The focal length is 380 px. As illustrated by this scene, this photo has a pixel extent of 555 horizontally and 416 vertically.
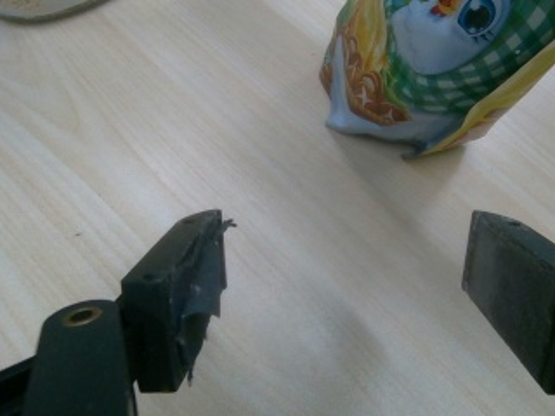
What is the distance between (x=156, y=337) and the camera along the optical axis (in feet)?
0.214

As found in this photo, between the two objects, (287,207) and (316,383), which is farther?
(287,207)

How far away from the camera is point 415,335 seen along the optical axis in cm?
13.7

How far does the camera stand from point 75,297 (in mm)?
127

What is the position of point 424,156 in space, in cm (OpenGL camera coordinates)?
(7.2, 2.5, -18.0)

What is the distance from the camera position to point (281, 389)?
122mm

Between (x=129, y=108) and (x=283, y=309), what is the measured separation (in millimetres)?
108

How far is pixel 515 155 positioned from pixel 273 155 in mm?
134

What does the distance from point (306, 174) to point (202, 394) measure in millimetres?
94

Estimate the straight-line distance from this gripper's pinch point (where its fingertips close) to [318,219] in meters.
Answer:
0.044

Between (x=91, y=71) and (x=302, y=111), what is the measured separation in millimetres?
96

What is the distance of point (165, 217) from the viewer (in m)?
0.145

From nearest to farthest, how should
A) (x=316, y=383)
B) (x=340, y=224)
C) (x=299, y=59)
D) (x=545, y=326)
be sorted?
(x=545, y=326) → (x=316, y=383) → (x=340, y=224) → (x=299, y=59)

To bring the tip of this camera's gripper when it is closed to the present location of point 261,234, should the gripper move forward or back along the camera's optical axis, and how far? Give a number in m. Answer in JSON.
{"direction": "forward", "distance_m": 0.036}

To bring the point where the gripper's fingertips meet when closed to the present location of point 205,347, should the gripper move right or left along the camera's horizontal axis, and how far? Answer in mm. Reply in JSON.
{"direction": "left", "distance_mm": 42}

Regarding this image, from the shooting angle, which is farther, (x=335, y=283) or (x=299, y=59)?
(x=299, y=59)

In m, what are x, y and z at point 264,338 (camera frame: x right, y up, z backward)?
(-0.004, -0.044, -0.129)

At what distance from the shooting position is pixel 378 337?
134mm

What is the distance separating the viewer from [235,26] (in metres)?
0.206

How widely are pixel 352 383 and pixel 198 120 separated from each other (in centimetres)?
12.4

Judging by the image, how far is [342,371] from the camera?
127 mm

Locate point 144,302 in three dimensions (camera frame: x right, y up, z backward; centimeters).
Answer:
(-2.2, -1.6, -6.4)

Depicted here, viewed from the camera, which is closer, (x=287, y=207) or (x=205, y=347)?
(x=205, y=347)

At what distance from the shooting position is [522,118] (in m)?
0.210

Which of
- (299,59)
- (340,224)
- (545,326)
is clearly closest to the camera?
(545,326)

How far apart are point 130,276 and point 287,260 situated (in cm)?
8.4

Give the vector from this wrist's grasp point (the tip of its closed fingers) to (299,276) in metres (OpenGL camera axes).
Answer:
(-0.010, -0.019, -0.030)
